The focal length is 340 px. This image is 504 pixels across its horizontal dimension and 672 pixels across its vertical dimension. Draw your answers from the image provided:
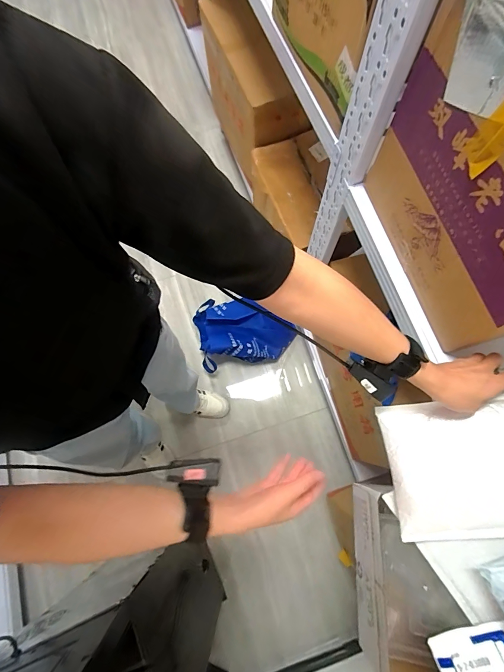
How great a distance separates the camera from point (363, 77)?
541mm

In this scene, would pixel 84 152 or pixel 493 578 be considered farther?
pixel 493 578

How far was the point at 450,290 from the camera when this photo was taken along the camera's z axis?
49.4cm

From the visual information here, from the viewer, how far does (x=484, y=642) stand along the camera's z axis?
0.440 metres

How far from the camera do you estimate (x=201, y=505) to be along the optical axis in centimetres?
42.7

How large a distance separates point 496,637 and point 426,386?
339mm

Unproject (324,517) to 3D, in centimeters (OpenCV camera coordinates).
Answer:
(30.9, 77.9, 144.1)

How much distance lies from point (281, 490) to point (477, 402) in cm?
29.3

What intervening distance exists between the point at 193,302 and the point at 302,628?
1.352 meters

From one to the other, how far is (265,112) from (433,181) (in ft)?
3.359

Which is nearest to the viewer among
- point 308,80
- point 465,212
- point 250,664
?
point 465,212

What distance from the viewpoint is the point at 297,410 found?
1463 mm

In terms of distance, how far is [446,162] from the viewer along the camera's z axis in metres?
0.433

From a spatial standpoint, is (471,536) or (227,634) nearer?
(471,536)

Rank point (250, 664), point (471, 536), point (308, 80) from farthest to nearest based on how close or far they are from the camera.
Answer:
point (250, 664)
point (308, 80)
point (471, 536)

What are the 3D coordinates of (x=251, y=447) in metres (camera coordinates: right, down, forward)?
(-0.001, 0.482, 1.449)

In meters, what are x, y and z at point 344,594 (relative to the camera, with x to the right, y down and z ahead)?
(0.352, 0.989, 1.285)

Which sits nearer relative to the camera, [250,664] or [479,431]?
[479,431]

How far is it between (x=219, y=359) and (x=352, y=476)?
726 millimetres

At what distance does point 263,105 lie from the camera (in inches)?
48.26

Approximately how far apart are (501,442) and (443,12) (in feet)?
1.826

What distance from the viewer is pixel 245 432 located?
145.2cm

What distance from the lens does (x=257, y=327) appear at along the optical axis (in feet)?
4.640
